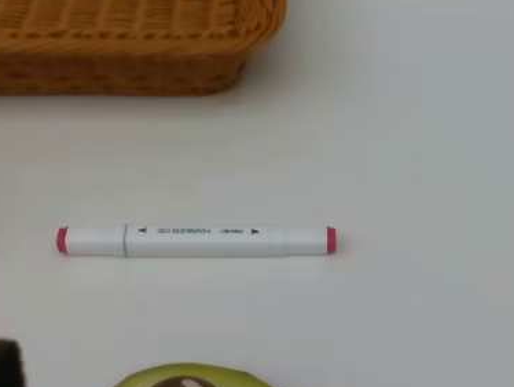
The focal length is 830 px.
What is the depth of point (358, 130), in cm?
53.4
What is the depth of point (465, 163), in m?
0.516
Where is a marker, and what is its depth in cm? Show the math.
Position in the image: (198, 240)
Edges: (57, 241), (337, 243)
Span in the image = √((337 − 57)² + (243 − 241)²) = 280 px
Real span ≈ 15.3 cm
Distance from the camera = focal length × real span ÷ span in the image = 830 × 15.3 ÷ 280 = 45.4 cm
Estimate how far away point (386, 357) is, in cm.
42.1
